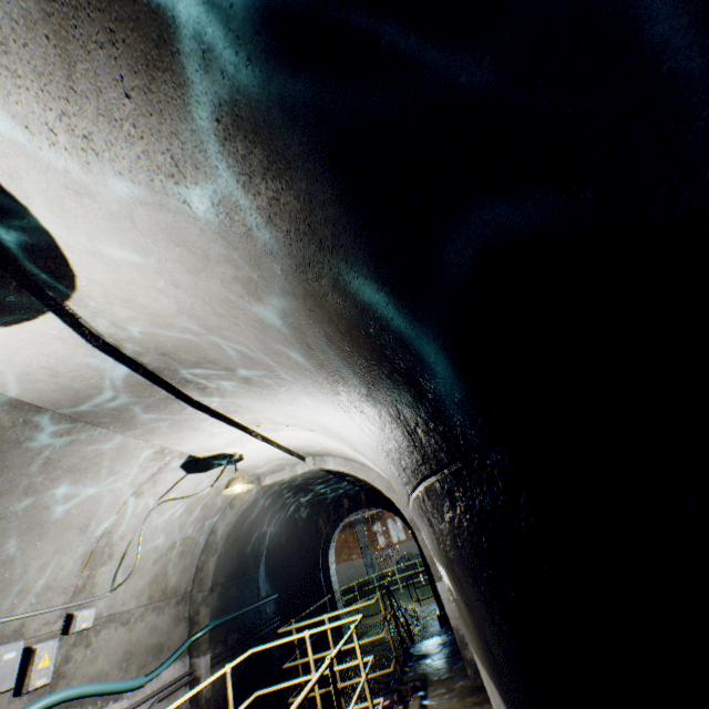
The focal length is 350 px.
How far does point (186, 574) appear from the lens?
626 centimetres

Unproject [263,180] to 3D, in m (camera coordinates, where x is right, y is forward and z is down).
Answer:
(-0.30, 1.15, -0.56)

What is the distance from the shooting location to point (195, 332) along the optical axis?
233 centimetres

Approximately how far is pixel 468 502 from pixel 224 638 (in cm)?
824

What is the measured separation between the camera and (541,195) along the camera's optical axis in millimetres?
787

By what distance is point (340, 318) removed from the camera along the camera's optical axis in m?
1.29

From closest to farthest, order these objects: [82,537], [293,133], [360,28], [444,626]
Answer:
1. [360,28]
2. [293,133]
3. [82,537]
4. [444,626]

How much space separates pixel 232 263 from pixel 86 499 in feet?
13.9

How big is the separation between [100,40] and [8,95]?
464mm

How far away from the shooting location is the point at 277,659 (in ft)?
30.3

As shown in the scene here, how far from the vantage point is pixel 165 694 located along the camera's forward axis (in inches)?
203

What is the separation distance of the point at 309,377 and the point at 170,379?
1909 mm

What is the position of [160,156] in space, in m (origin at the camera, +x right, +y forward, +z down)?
(-0.68, 1.25, -0.70)

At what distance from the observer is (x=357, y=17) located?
2.71 ft

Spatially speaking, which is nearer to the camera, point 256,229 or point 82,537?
point 256,229

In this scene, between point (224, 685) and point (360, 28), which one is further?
point (224, 685)

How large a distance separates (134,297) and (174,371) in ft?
3.80

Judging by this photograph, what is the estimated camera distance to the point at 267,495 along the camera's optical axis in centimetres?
813

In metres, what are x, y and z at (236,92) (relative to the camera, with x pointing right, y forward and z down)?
(-0.34, 1.01, -0.75)

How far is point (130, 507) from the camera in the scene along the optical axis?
4754 millimetres

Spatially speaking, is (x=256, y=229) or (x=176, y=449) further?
(x=176, y=449)

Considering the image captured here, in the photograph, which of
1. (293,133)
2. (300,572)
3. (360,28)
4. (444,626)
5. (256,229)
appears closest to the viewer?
(360,28)

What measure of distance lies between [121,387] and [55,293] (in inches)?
42.1
